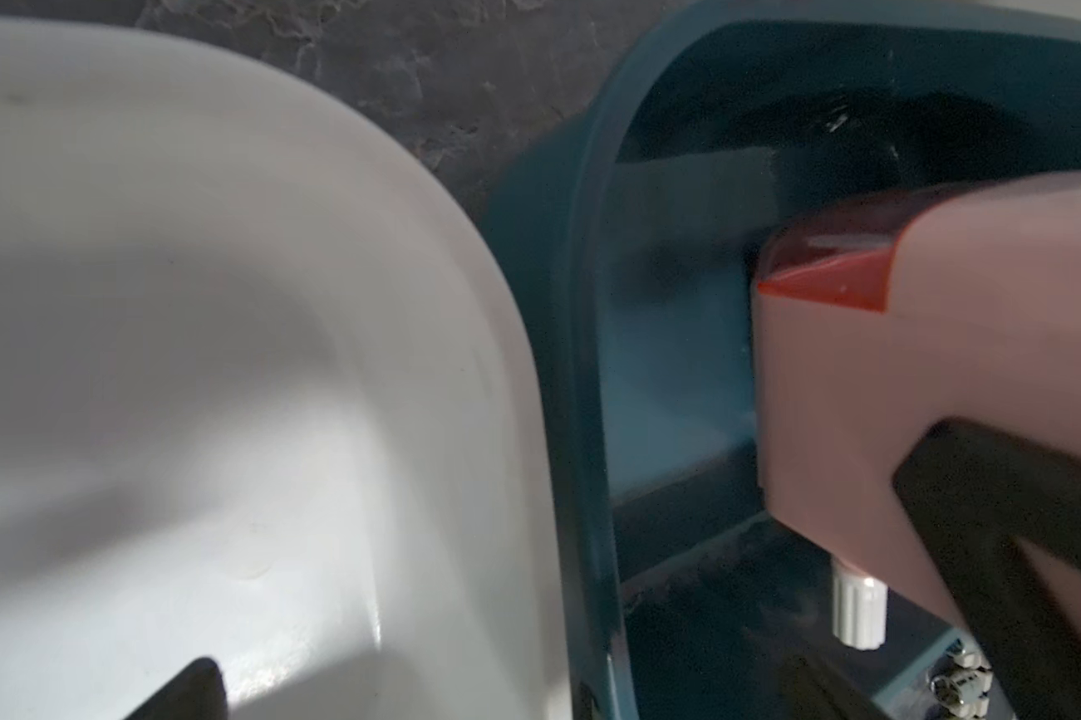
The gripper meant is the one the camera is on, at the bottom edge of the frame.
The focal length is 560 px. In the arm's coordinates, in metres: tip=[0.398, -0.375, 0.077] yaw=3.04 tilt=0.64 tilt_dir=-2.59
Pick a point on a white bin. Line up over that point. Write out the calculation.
White bin: pixel (518, 413)
Where the gripper would land: (408, 595)
Gap right in the picture ~ 0.001 m
Gap up in the picture ~ 0.045 m
Picture right, in the arm's axes = (cos(yaw), sin(yaw)) = (cos(3.04), sin(3.04)) = (-0.995, 0.101)
Picture up, in the arm's axes = (-sin(yaw), cos(yaw)) = (-0.101, -0.995)
Move = gap right * picture right + gap up * picture up = 0.001 * (-0.995, 0.101) + 0.045 * (-0.101, -0.995) = (-0.006, -0.045) m
Target = tip + move = (0.398, -0.375) + (-0.006, -0.045) = (0.392, -0.420) m
Distance to move = sqrt((-0.006)**2 + (-0.045)**2) = 0.045 m
Lined up before the move (within 0.02 m)? 0.045 >= 0.02, so no
